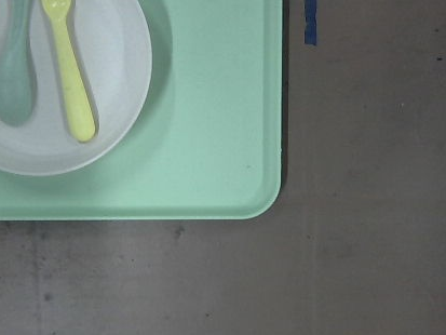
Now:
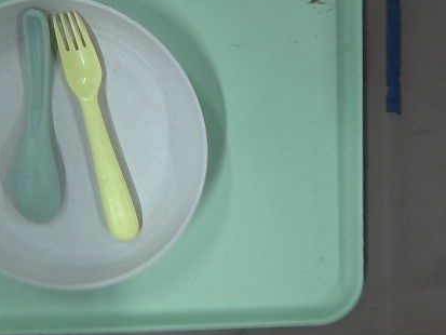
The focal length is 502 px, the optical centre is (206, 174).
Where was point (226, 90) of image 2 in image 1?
[172, 19]
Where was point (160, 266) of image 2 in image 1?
[112, 167]
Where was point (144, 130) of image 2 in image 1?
[104, 49]
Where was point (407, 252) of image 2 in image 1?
[320, 165]
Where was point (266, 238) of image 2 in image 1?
[201, 147]
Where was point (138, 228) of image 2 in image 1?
[94, 132]
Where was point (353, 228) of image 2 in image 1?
[274, 141]
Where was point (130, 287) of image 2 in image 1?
[86, 185]
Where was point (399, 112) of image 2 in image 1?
[314, 44]
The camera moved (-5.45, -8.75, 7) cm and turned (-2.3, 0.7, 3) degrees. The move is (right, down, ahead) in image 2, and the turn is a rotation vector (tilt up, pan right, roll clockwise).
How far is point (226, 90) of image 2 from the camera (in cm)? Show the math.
Same point in image 1: (172, 19)
Lens distortion: small
Without the rotation = (172, 19) rotated by (2.3, -0.7, -3) degrees = (157, -1)
Parallax in y = -1 - 90 = -91 px
Pixels from centre = -1 - 174 = -175 px
Depth = (focal length * move down - pixels from centre * move ahead) / parallax = (502 * (-8.75) - (-175) * 7) / (-91) = (-4392.5 - (-1225)) / (-91) = -3167.5 / (-91) = 34.8 cm
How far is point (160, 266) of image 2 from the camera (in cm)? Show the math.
Same point in image 1: (112, 167)
Lens distortion: small
Without the rotation = (112, 167) rotated by (2.3, -0.7, -3) degrees = (105, 152)
Parallax in y = 152 - 266 = -114 px
Pixels from centre = 152 - 174 = -22 px
Depth = (focal length * move down - pixels from centre * move ahead) / parallax = (502 * (-8.75) - (-22) * 7) / (-114) = (-4392.5 - (-154)) / (-114) = -4238.5 / (-114) = 37.2 cm
